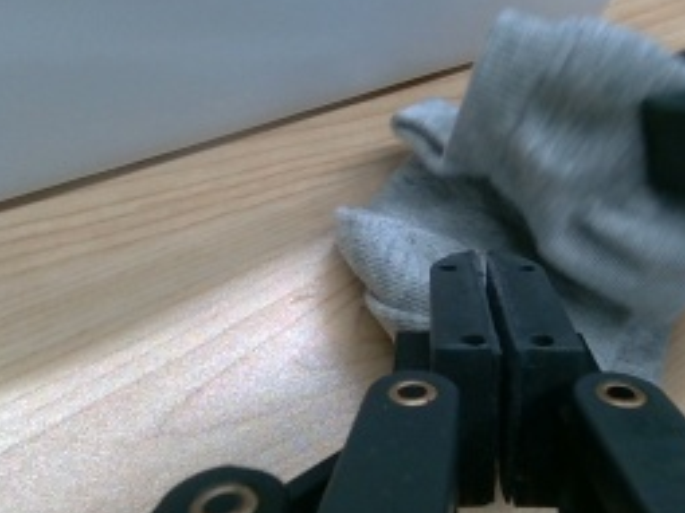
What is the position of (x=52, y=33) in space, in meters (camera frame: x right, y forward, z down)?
(-0.054, 0.119, -0.042)

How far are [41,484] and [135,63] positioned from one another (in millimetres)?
86

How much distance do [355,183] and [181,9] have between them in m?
0.063

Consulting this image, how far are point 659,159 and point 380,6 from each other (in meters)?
0.091

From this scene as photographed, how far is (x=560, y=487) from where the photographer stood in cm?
7.3

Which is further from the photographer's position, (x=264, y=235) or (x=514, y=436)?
(x=264, y=235)

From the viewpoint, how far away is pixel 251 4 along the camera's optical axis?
0.455 feet

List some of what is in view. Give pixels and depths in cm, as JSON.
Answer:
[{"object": "sock", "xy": [581, 200], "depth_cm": 12.0}]

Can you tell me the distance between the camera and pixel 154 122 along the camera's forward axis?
14.9cm

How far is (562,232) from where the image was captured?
0.115 m

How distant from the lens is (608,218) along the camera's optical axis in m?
0.118

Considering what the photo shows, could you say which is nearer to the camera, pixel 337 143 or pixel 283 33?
pixel 283 33

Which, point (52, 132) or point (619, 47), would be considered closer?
point (619, 47)

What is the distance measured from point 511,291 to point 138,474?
0.075 metres

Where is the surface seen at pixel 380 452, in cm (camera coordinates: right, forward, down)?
(0.4, 6.0, 2.0)

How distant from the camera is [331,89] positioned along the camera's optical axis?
179mm

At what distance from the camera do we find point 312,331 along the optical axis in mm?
136

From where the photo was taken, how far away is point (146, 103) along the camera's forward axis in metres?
0.143
